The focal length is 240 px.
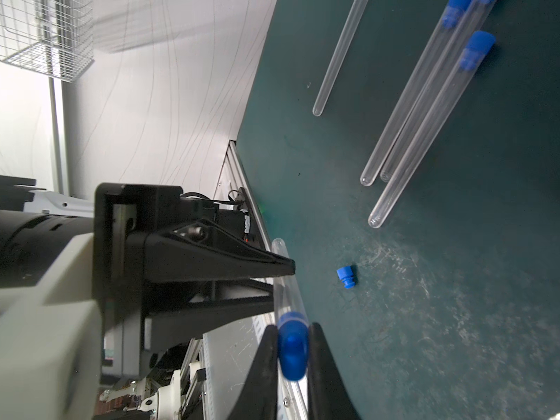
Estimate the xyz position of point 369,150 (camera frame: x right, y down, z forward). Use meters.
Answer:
(0.099, -0.061, 0.253)

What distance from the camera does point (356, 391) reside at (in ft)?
0.79

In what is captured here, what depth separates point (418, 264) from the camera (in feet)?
0.65

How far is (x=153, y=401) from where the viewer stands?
32.48 inches

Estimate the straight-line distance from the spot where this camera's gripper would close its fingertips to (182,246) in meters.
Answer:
0.07

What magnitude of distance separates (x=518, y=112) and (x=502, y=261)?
9.3 centimetres

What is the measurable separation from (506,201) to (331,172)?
7.05 inches

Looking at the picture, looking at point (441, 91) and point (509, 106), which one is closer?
point (509, 106)

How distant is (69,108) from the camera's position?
54.9 centimetres

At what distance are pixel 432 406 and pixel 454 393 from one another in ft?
0.07

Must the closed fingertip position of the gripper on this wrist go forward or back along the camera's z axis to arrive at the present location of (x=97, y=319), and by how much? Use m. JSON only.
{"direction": "back", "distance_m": 0.021}

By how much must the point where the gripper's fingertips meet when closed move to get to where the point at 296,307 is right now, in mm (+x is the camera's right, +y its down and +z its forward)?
(3, -9, 8)

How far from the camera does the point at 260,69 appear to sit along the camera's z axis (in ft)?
1.88

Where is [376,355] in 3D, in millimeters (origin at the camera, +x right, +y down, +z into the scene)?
(92, 129, 224)

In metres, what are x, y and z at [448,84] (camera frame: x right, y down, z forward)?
(0.138, -0.095, 0.185)

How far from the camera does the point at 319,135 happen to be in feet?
1.10

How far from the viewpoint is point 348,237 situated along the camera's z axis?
0.27 metres

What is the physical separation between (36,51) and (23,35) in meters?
0.03

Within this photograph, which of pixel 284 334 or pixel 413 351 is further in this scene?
pixel 413 351

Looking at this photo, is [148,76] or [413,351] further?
[148,76]

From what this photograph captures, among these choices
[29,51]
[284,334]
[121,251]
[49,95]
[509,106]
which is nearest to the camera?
[284,334]

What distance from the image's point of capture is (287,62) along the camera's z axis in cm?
44.9

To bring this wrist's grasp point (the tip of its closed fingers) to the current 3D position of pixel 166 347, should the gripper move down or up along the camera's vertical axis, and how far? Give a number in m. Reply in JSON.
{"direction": "down", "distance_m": 0.020}

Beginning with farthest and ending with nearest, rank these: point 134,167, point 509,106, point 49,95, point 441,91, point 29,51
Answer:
point 134,167
point 49,95
point 29,51
point 441,91
point 509,106

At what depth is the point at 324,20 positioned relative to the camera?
0.35 m

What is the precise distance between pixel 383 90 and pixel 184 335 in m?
0.27

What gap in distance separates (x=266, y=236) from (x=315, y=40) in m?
0.32
